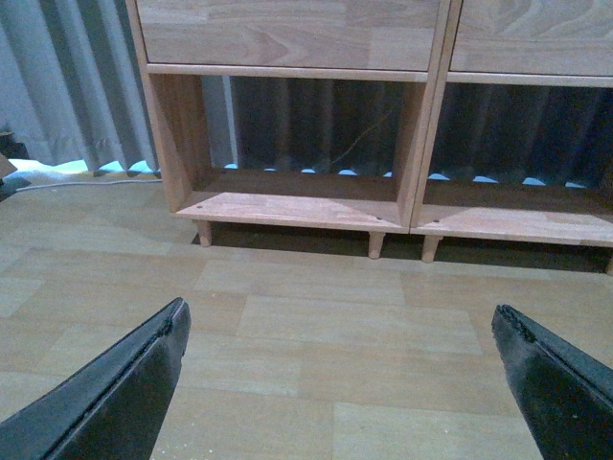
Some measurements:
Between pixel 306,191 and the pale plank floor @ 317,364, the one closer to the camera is the pale plank floor @ 317,364.
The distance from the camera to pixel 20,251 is 99.4 cm.
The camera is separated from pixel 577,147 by 110.7 cm.
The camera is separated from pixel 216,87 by 114.4 cm.
